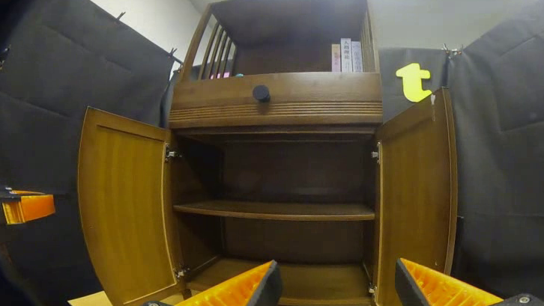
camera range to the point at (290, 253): 85.0 centimeters
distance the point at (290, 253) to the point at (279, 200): 23.7 centimeters
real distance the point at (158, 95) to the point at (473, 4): 222.7 centimeters
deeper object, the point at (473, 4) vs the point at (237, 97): the point at (473, 4)
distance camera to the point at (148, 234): 52.8 centimeters
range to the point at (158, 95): 131.8 centimeters
